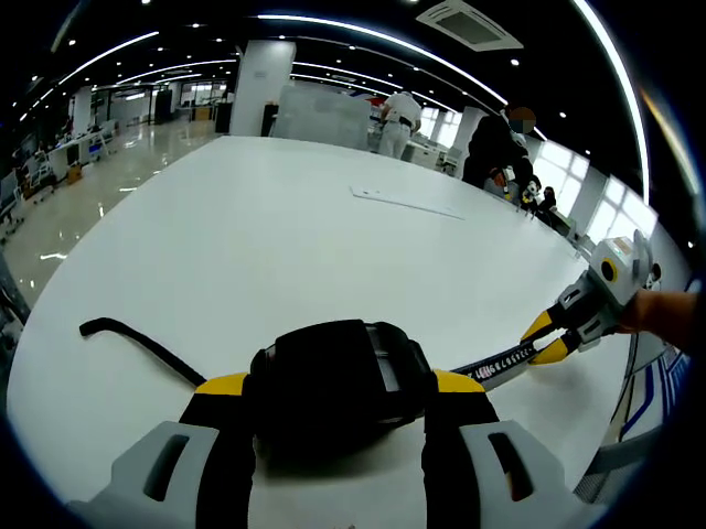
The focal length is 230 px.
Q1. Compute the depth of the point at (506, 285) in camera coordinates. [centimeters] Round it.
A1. 33

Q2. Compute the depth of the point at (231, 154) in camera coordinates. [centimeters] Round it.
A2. 54

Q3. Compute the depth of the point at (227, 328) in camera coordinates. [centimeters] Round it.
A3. 16

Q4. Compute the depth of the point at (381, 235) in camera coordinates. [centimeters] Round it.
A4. 35

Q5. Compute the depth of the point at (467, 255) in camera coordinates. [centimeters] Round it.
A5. 38

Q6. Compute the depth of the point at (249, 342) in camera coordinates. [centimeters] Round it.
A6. 16

